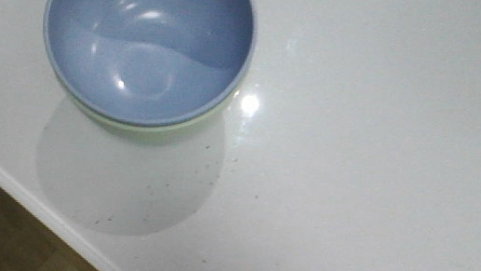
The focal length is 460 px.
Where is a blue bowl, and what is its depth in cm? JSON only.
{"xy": [146, 57], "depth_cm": 34.8}
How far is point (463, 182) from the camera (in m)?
0.342
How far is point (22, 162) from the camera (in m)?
0.338
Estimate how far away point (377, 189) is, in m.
0.338
